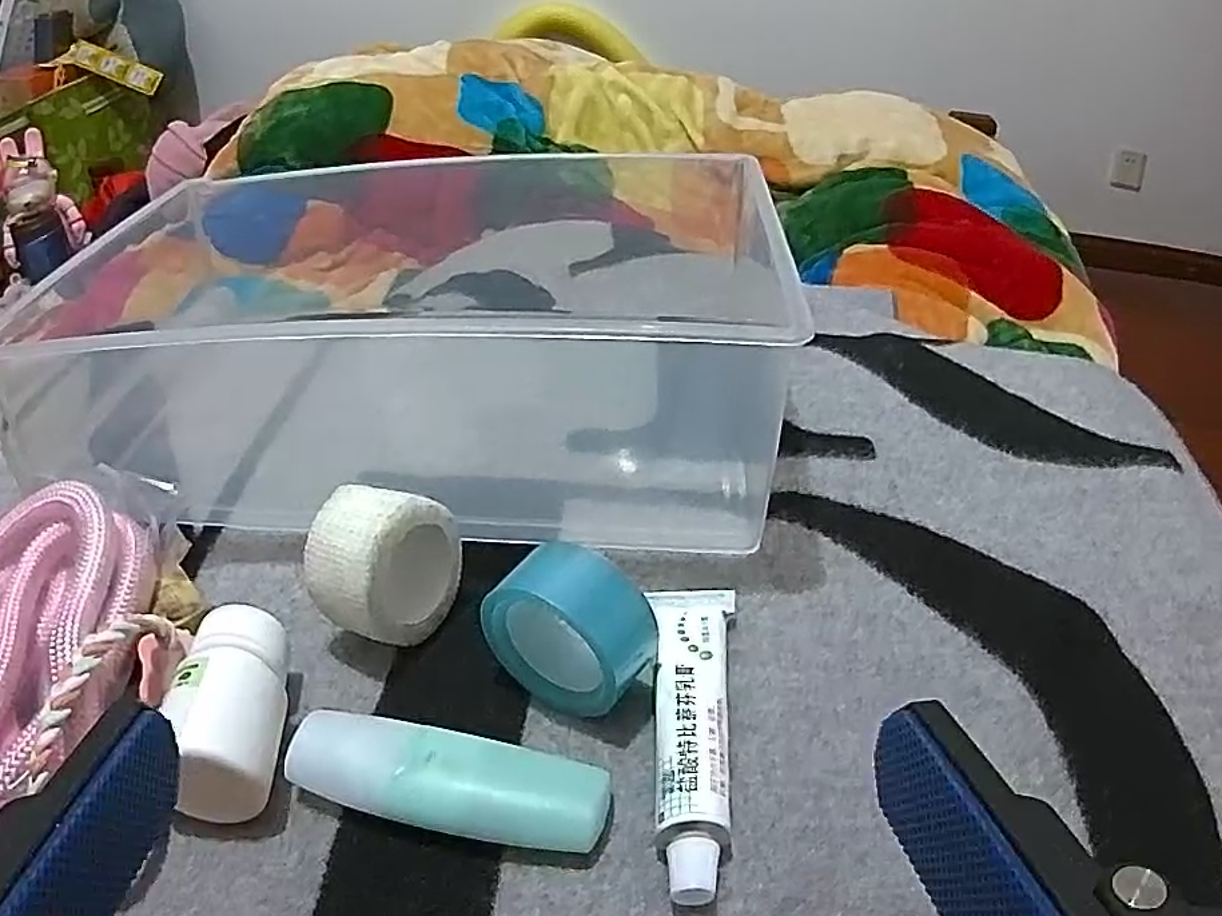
Would the white bandage roll at pixel (385, 561) survive a crop that discards the right half of the image? Yes
After turning the printed photo 360 degrees, which side of the white ointment tube at pixel (688, 741) is the mint tube at pixel (446, 781) on, left or right? Left
If you stood in front of the camera, facing it, which way, right or left, would you turn your head to look straight at the white bandage roll at pixel (385, 561)? Right
If a robot wrongly reported which side of the white pill bottle at pixel (226, 709) the teal tape roll at pixel (562, 622) is on, what did it report, left or right? Left
